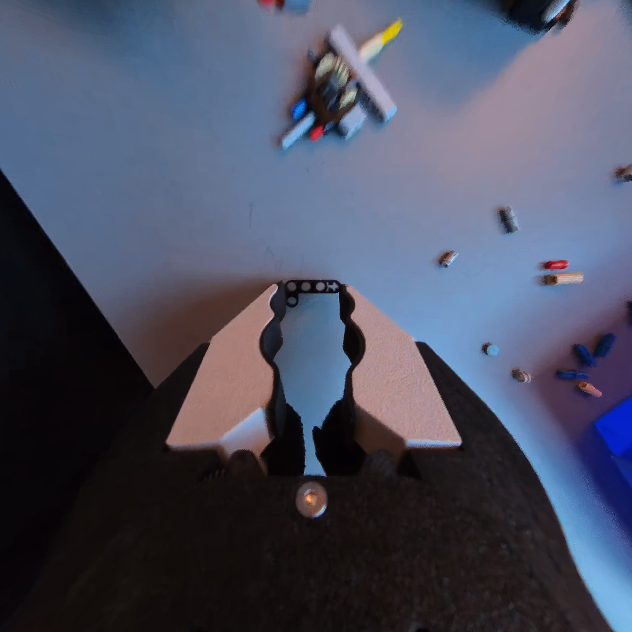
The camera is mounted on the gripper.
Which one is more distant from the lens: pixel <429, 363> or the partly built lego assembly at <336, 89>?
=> partly built lego assembly at <336, 89>
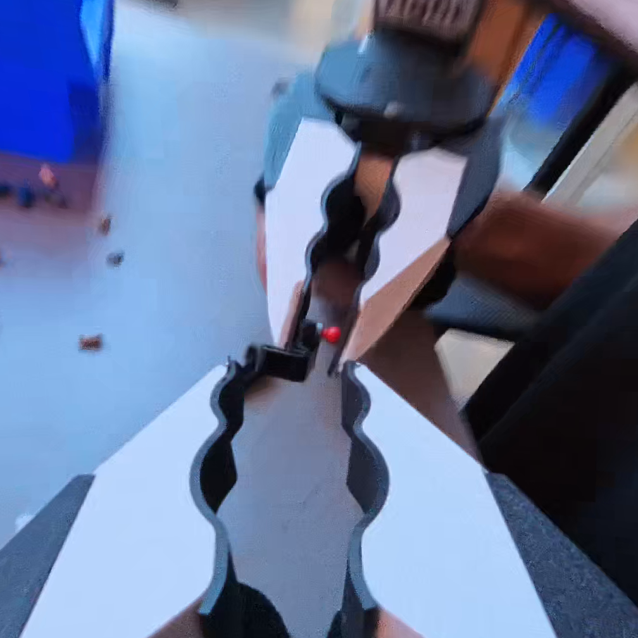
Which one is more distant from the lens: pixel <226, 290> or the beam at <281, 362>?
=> pixel <226, 290>
